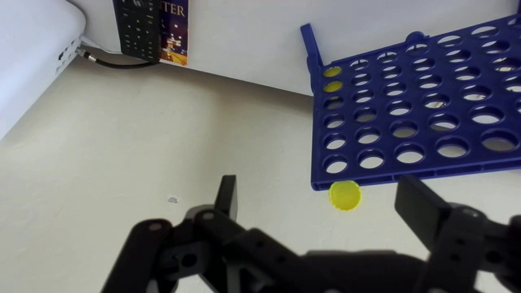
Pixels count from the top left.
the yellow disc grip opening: 3.1 centimeters
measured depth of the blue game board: 30.7 centimeters
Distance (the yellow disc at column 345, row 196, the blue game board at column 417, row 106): 12.0 centimeters
